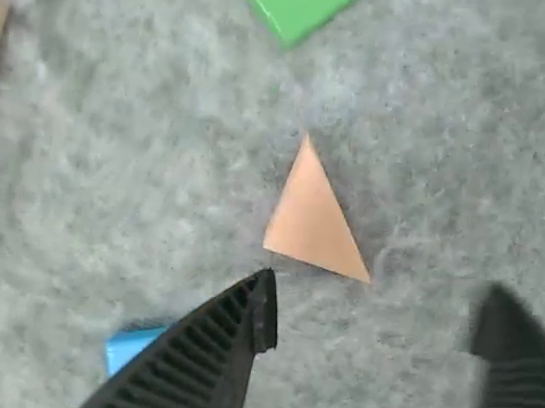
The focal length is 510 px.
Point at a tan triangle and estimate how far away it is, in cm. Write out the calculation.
Location: (311, 221)
Opposite edges: (264, 240), (340, 207)
Size in pixels = √((340 − 264)² + (240 − 207)²) = 83 px
Physical size ≈ 2.5 cm
Distance = focal length × physical size ÷ size in pixels = 510 × 2.5 ÷ 83 = 15.4 cm
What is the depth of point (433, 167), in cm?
15.9
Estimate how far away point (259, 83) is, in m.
0.148
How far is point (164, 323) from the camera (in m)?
0.155
